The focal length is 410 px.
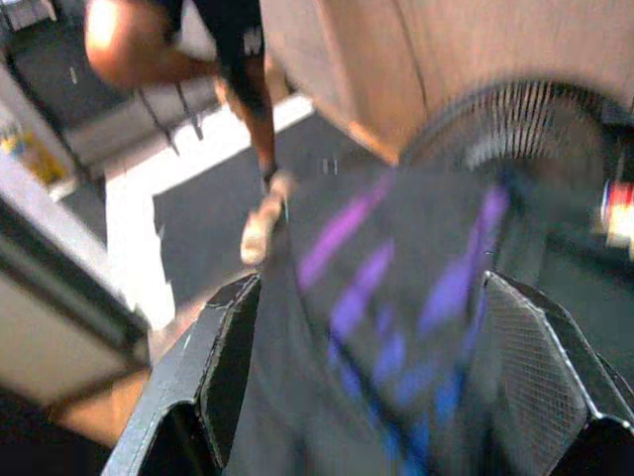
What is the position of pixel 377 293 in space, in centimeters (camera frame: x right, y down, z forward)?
(2.8, 2.6, 20.0)

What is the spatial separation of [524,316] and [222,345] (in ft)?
0.217

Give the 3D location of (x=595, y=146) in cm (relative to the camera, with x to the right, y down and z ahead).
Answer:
(33.1, -11.3, 48.9)

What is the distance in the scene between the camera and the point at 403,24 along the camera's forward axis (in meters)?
0.868

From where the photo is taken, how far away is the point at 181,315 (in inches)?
45.86

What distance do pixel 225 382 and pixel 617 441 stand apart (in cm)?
6.9

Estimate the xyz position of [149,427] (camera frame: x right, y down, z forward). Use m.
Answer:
(-0.028, 0.030, 0.065)

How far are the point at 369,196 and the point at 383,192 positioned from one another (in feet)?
0.033

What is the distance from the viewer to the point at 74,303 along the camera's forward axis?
0.984m

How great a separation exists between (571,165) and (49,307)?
1021mm

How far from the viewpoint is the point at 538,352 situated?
8.4 cm

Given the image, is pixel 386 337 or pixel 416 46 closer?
pixel 386 337

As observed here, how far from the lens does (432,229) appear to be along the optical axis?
20.2cm

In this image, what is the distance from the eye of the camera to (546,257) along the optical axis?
0.171 m

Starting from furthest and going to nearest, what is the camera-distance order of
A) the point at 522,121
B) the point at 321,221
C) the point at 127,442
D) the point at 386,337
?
the point at 522,121 → the point at 321,221 → the point at 386,337 → the point at 127,442

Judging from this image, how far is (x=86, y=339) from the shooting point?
95.1cm

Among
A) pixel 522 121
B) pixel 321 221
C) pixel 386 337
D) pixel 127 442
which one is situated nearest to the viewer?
pixel 127 442

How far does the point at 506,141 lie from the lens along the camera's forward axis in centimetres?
47.5

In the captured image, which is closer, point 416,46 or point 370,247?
point 370,247

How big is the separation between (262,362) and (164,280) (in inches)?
45.02

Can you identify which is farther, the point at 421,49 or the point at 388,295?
the point at 421,49

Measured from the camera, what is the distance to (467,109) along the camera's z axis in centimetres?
44.7
